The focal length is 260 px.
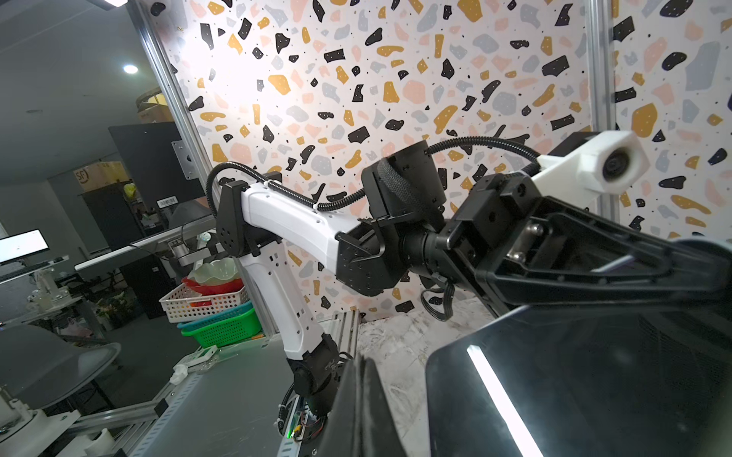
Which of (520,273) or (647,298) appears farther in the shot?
(520,273)

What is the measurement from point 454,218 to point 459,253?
2.2cm

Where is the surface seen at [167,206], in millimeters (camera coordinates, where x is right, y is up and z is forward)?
(-585, 56, 774)

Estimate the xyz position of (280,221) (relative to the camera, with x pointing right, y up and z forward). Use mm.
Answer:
(-106, 6, 340)

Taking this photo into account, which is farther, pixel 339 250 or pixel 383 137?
pixel 383 137

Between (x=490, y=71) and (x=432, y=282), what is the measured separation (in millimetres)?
622

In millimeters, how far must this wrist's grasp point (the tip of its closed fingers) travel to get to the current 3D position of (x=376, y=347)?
594

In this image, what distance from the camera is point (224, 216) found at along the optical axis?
0.379m

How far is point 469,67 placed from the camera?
65.0 centimetres

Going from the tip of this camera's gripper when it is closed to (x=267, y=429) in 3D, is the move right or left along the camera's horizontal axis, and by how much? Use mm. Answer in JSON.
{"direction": "left", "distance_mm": 186}

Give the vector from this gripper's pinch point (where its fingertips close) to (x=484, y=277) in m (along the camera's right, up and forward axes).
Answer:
(0.075, 0.022, 0.059)

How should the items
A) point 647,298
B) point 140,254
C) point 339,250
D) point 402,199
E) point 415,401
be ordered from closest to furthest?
point 647,298, point 402,199, point 339,250, point 415,401, point 140,254

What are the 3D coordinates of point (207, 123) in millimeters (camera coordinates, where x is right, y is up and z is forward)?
(-421, 264, 706)

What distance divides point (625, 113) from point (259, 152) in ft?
2.975

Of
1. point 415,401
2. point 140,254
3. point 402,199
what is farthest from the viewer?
point 140,254

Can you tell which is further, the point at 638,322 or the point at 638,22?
the point at 638,22

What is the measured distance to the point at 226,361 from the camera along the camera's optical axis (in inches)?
30.09

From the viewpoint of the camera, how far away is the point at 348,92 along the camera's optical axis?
68.3 centimetres

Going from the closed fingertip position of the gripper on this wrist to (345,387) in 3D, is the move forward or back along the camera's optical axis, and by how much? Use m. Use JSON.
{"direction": "back", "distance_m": 0.018}

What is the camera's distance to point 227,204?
36.5 cm

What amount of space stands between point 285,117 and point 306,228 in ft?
1.634

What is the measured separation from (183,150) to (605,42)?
114.8cm

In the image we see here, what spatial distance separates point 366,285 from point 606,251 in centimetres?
19.9

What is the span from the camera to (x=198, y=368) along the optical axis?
2.503 ft

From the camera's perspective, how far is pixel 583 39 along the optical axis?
0.611 metres

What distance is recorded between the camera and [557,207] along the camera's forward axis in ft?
0.502

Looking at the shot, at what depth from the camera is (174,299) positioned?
813mm
